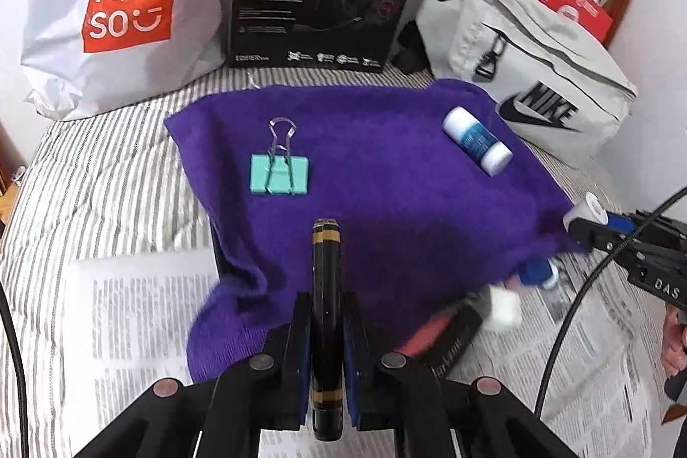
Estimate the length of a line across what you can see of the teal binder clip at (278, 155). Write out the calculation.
Physical size ~ 3.8 cm
Opposite edges: (253, 154), (304, 157)
Size in the image = sqrt((304 - 253)**2 + (157 - 154)**2) = 51 px
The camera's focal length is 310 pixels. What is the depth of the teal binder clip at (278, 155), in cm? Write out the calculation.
Distance = focal length * physical size / size in the image = 310 * 3.8 / 51 = 23.1 cm
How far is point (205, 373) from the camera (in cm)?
13.5
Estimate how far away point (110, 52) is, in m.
0.20
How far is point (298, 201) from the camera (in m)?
0.23
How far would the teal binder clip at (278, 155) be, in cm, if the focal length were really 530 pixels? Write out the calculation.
Distance = focal length * physical size / size in the image = 530 * 3.8 / 51 = 39.5 cm
